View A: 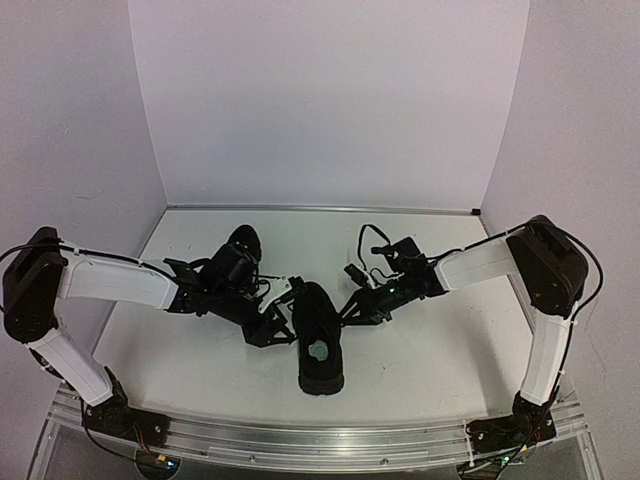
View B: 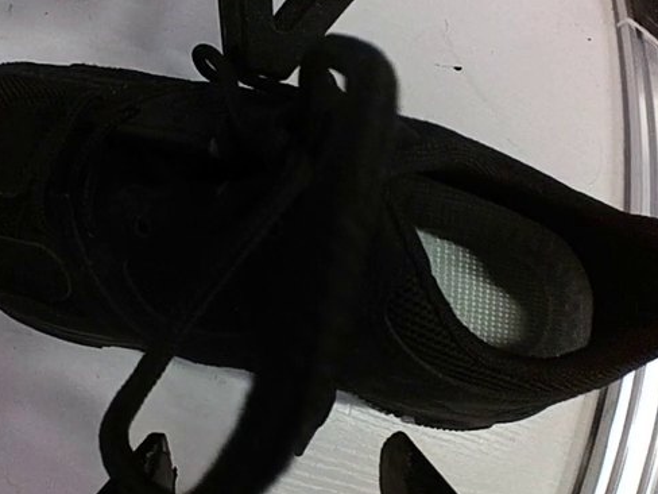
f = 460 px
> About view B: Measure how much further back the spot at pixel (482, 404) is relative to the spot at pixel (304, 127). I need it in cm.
2.2 cm
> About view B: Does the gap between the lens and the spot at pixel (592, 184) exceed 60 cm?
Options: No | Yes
No
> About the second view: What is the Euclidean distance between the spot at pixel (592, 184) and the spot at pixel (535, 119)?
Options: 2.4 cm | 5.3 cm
5.3 cm
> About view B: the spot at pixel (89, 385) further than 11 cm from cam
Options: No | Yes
Yes
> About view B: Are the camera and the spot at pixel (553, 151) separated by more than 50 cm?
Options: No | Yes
No
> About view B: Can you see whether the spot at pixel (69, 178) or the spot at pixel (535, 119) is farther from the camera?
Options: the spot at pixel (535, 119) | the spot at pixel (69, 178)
the spot at pixel (535, 119)
